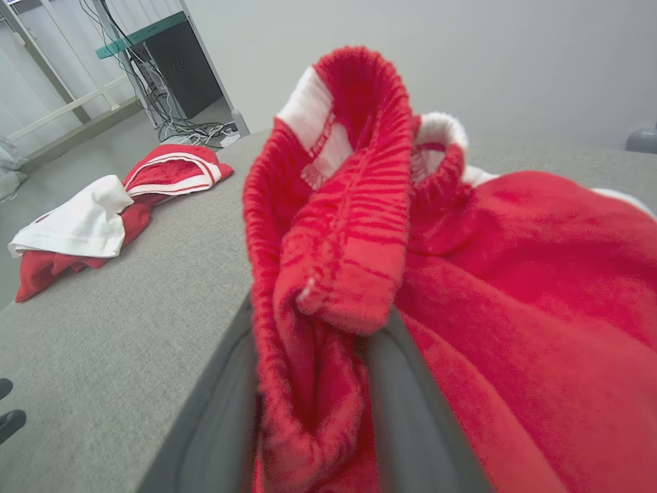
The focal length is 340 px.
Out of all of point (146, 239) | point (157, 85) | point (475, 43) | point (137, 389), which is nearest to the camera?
point (137, 389)

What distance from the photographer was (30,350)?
0.26m

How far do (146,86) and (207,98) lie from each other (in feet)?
0.99

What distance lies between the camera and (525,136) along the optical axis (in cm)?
52.8

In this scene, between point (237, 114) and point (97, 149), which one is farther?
point (97, 149)

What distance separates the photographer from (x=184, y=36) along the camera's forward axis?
5.249 feet

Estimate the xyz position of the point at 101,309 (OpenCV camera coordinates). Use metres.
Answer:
(-0.187, 0.052, 0.268)

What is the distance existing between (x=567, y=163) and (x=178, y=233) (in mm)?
333

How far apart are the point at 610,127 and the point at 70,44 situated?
2.79 meters

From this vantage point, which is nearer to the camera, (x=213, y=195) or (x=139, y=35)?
(x=213, y=195)

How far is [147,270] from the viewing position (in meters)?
0.29

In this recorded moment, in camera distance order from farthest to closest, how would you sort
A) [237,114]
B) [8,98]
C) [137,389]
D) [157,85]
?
[8,98], [157,85], [237,114], [137,389]

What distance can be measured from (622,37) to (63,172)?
2.51 m

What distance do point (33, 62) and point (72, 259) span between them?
100.82 inches

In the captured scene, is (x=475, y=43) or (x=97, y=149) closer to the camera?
(x=475, y=43)

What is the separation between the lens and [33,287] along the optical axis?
1.057 feet

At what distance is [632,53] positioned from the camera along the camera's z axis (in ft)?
1.26

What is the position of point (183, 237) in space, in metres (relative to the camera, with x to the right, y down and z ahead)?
(-0.135, -0.008, 0.308)

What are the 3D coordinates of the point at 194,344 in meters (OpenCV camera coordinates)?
(-0.084, 0.061, 0.207)

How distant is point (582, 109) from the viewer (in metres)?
0.46

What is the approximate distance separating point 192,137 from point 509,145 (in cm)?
153.9

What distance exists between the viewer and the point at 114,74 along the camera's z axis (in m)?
2.17

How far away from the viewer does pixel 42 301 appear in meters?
0.32
